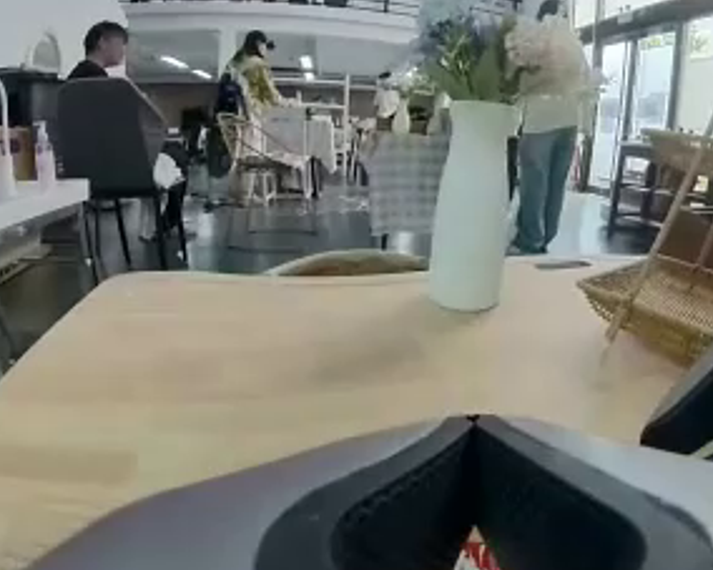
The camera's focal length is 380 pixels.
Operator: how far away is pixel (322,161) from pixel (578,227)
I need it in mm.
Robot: 2250
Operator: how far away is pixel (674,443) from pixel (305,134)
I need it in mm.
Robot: 3098
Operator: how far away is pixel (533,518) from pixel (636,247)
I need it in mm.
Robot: 2816
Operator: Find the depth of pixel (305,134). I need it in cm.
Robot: 290.7
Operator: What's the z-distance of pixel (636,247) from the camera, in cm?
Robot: 214.6
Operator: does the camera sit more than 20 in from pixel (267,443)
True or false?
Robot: False
